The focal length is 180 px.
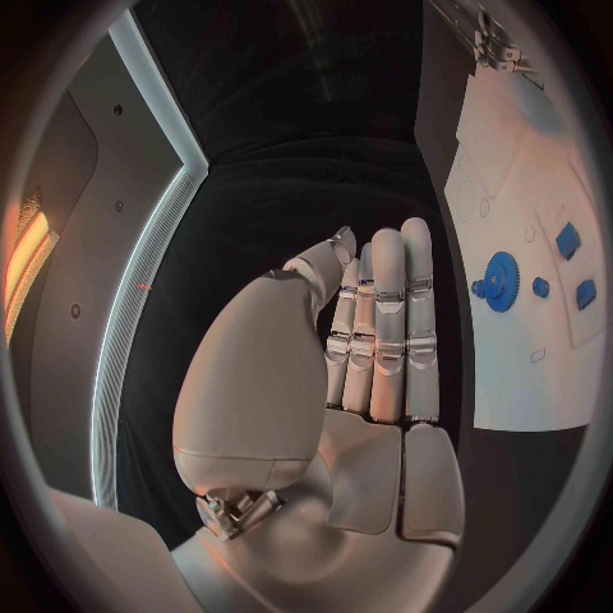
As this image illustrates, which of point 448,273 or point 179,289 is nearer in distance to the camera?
point 448,273

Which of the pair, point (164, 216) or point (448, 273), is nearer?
point (448, 273)

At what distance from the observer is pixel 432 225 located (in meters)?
0.612

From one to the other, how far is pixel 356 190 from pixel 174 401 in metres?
1.230

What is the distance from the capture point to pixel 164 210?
1037mm

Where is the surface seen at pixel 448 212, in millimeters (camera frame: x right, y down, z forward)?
(309, -167, 284)

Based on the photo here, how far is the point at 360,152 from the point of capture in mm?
877

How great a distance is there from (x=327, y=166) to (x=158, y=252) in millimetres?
1305

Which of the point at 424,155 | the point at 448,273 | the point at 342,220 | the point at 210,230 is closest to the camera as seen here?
the point at 424,155

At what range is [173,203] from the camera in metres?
1.106

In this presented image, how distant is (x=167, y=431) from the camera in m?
0.594

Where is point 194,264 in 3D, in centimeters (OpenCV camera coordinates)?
(-68.9, -20.3, 89.9)

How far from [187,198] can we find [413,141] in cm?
182.6

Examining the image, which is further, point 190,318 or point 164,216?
point 164,216

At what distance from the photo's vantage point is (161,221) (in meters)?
1.021

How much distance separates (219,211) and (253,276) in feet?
2.068

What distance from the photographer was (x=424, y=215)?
63.6 centimetres

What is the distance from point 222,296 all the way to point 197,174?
4.451ft

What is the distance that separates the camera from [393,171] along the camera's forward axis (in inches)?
30.10

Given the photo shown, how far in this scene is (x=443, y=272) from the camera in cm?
54.0

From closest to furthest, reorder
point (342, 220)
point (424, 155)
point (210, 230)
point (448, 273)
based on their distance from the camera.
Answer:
point (424, 155), point (448, 273), point (342, 220), point (210, 230)

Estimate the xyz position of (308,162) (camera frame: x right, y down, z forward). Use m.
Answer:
(-0.003, -0.735, 0.955)

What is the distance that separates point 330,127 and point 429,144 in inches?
35.01
